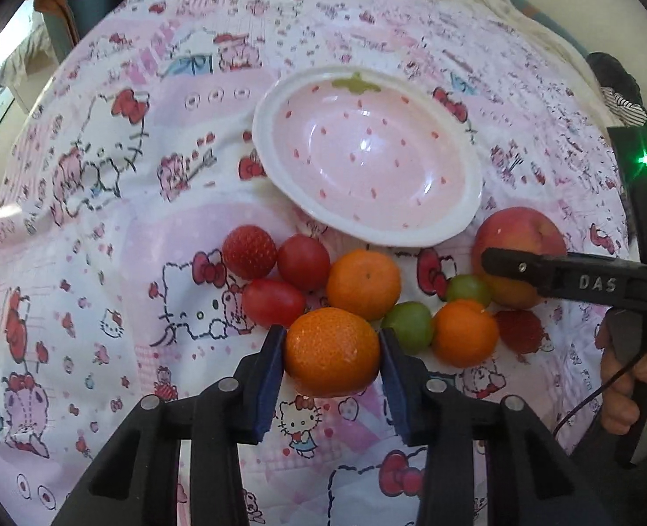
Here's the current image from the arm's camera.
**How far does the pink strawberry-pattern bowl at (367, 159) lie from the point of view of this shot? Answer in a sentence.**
From the viewpoint of this photo, the pink strawberry-pattern bowl at (367, 159) is 21.6 centimetres away.

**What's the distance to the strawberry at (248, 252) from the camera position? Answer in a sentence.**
From the lens, the strawberry at (248, 252) is about 14.3 centimetres away.

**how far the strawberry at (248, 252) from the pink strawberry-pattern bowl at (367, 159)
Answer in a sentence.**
From the strawberry at (248, 252) to the pink strawberry-pattern bowl at (367, 159) it is 13.5 centimetres.

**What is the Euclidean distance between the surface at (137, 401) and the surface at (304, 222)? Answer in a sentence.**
Between the surface at (137, 401) and the surface at (304, 222), the distance is 16.0 centimetres.

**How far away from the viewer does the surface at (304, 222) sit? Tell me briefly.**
The scene depth at the surface at (304, 222) is 17.8 centimetres.

